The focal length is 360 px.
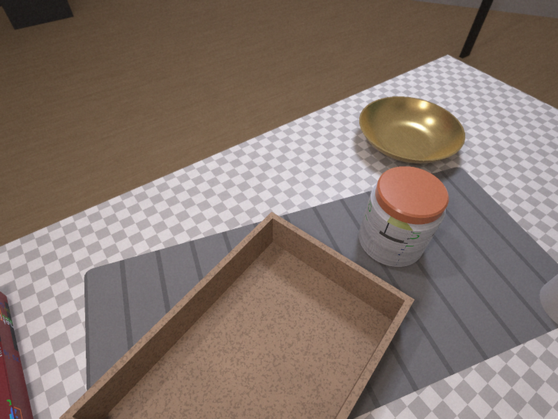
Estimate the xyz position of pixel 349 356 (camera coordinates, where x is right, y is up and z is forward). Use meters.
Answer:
(0.072, -0.150, 0.363)

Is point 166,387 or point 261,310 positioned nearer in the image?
point 166,387

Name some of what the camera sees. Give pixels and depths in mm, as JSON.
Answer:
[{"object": "jar", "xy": [402, 215], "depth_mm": 365}, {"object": "bowl", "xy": [411, 129], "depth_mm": 603}]

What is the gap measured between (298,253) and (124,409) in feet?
0.77

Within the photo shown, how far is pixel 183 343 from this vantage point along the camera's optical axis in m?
0.37

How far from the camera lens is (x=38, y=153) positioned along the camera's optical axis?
181.9cm

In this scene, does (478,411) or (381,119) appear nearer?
(478,411)

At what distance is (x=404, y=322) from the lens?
1.280ft

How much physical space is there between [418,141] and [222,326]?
16.73 inches

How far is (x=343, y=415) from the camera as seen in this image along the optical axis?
28.6cm

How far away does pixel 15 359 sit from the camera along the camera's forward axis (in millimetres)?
350

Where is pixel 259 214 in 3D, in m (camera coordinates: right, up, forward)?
(-0.026, -0.007, 0.484)

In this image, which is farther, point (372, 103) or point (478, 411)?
point (372, 103)

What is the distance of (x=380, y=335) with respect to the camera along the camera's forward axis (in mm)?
377

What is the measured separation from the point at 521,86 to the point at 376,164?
2364mm

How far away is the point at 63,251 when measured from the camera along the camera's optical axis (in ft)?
1.45

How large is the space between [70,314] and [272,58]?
94.89 inches

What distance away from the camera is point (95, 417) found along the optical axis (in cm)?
31.2
